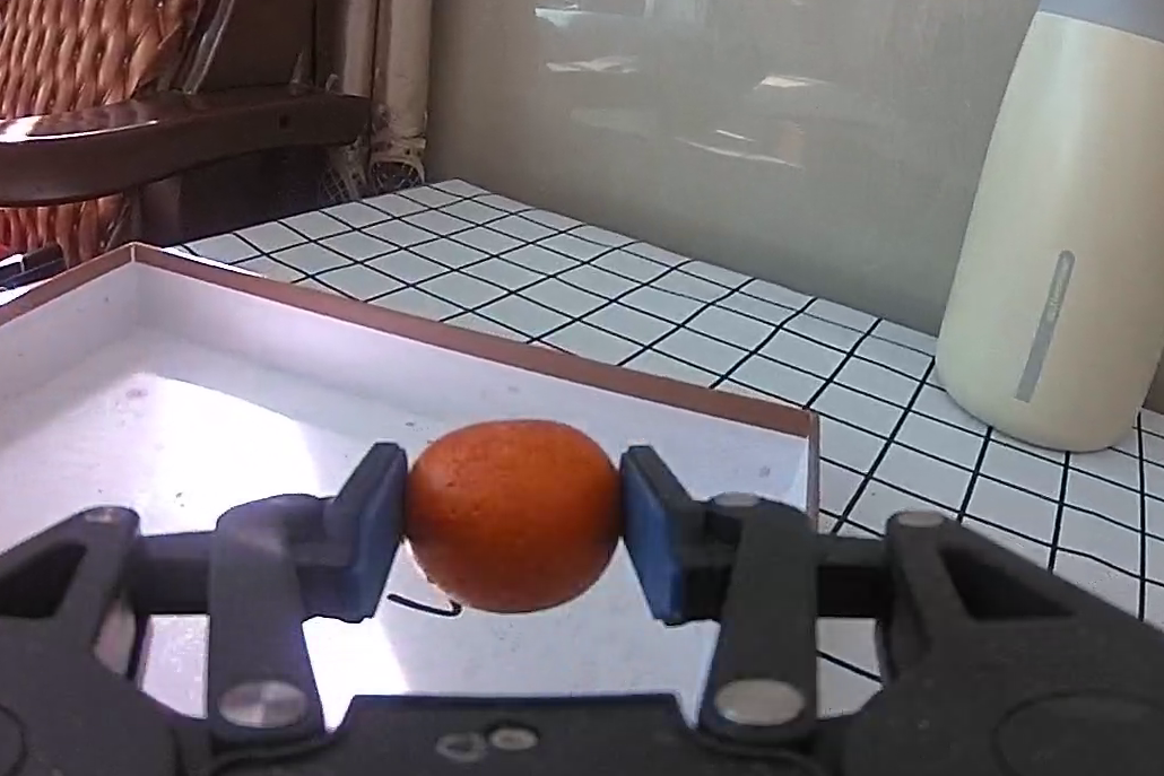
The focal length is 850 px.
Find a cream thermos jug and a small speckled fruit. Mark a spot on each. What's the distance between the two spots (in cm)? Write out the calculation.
Cream thermos jug: pixel (1085, 218), depth: about 34.1 cm
Small speckled fruit: pixel (513, 509), depth: about 12.0 cm
Gap across the image: about 28.2 cm
Depth gap = 34.1 - 12.0 = 22.1 cm
Straight-line distance = sqrt(gap across the image^2 + depth gap^2) = sqrt(28.2^2 + 22.1^2) = 35.8 cm
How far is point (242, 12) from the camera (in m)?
0.648
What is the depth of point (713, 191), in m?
0.622
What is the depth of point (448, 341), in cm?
35.2
